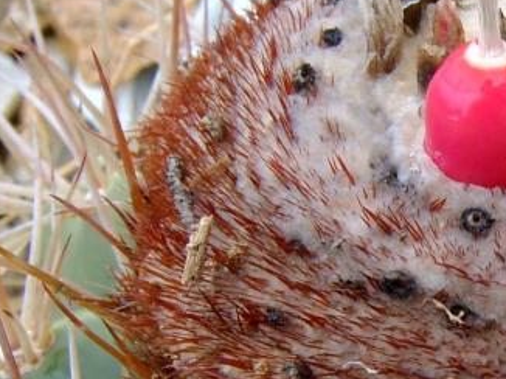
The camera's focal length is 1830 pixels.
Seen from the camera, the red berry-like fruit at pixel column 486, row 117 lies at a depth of 187 mm.
